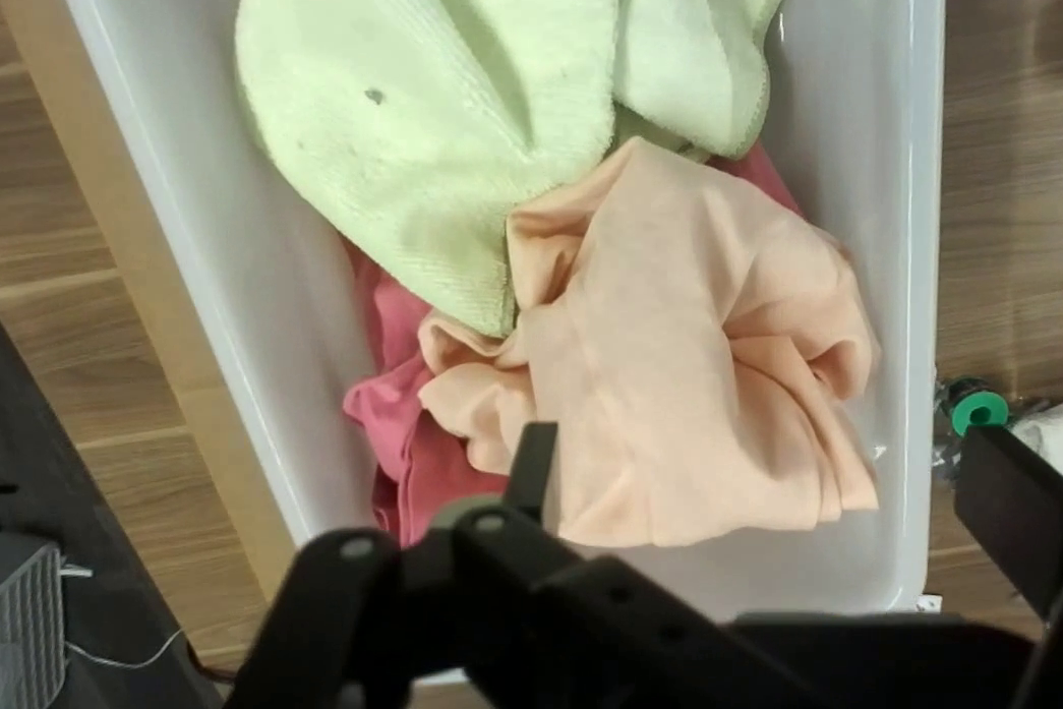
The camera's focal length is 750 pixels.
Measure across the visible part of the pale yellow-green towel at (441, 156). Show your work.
Physical span: about 12.8 cm
Edge pixels: (269, 156), (601, 156)
Span in pixels = 601 - 269 = 332 px
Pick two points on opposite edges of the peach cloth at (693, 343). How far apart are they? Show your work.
Physical span: about 18.5 cm
Edge pixels: (420, 343), (875, 343)
Span in pixels = 875 - 420 = 455 px
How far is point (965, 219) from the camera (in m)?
0.62
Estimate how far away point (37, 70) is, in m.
0.33
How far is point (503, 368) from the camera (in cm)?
30.7
